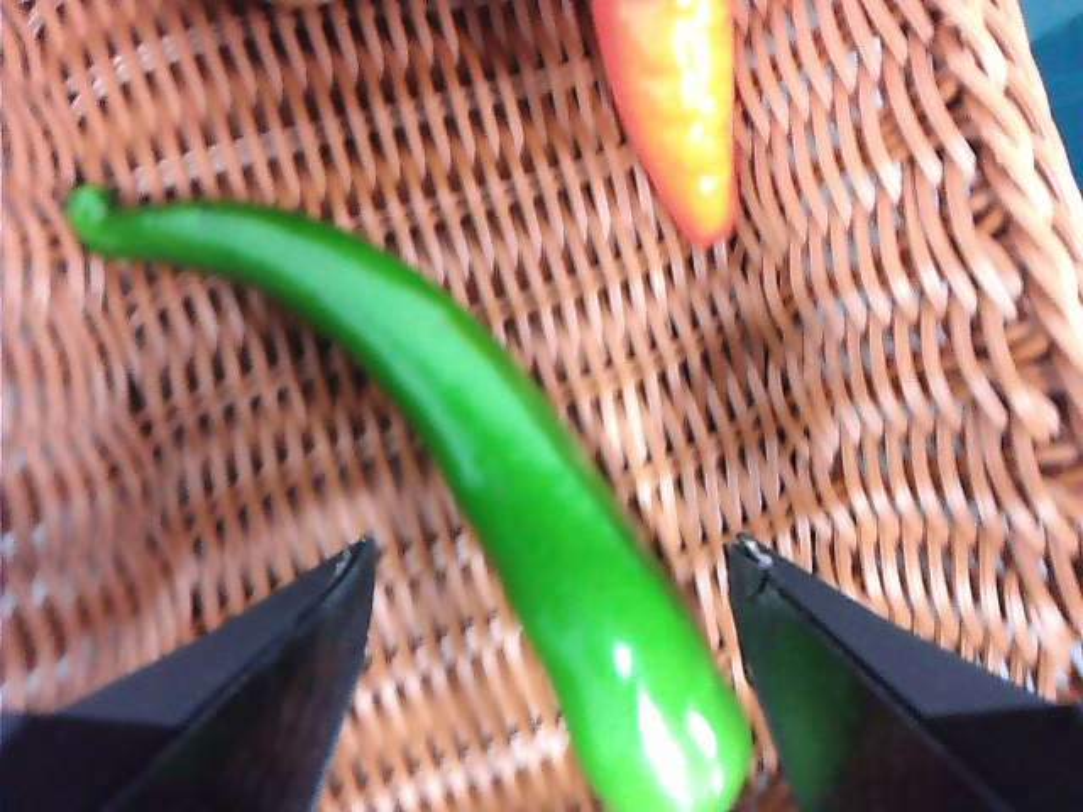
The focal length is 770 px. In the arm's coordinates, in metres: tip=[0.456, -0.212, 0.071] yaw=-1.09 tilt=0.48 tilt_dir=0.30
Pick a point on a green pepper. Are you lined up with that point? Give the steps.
Green pepper: pixel (510, 459)
Going straight down, the gripper lands at: (555, 584)
Error right in the image: about -0.008 m
Error up in the image: about 0.022 m
Image right, in the arm's axes = (cos(yaw), sin(yaw)) = (cos(-1.09), sin(-1.09)) = (0.462, -0.887)
Image up, in the arm's axes = (-sin(yaw), cos(yaw)) = (0.887, 0.462)
Move = error right * image right + error up * image up = -0.008 * (0.462, -0.887) + 0.022 * (0.887, 0.462) = (0.016, 0.017) m
Target = tip + move = (0.456, -0.212) + (0.016, 0.017) = (0.472, -0.195) m
Length of the move = sqrt(0.016^2 + 0.017^2) = 0.023 m
Lined up (within 0.02 m)? 0.023 >= 0.02, so no
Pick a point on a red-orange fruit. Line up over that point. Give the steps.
Red-orange fruit: pixel (676, 102)
Going straight down, the gripper lands at: (555, 584)
Error right in the image: about 0.024 m
Error up in the image: about 0.090 m
Image right, in the arm's axes = (cos(yaw), sin(yaw)) = (cos(-1.09), sin(-1.09)) = (0.462, -0.887)
Image up, in the arm's axes = (-sin(yaw), cos(yaw)) = (0.887, 0.462)
Move = error right * image right + error up * image up = 0.024 * (0.462, -0.887) + 0.090 * (0.887, 0.462) = (0.091, 0.020) m
Target = tip + move = (0.456, -0.212) + (0.091, 0.020) = (0.547, -0.192) m
Length of the move = sqrt(0.091^2 + 0.020^2) = 0.093 m
Lined up to begin with (within 0.02 m)? 0.093 >= 0.02, so no
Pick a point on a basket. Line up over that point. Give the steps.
Basket: pixel (880, 339)
Going straight down, the gripper lands at: (555, 584)
Error right in the image: about 0.063 m
Error up in the image: about 0.045 m
Image right, in the arm's axes = (cos(yaw), sin(yaw)) = (cos(-1.09), sin(-1.09)) = (0.462, -0.887)
Image up, in the arm's axes = (-sin(yaw), cos(yaw)) = (0.887, 0.462)
Move = error right * image right + error up * image up = 0.063 * (0.462, -0.887) + 0.045 * (0.887, 0.462) = (0.069, -0.035) m
Target = tip + move = (0.456, -0.212) + (0.069, -0.035) = (0.525, -0.247) m
Length of the move = sqrt(0.069^2 + (-0.035)^2) = 0.077 m
Lined up to begin with (within 0.02 m)? 0.077 >= 0.02, so no
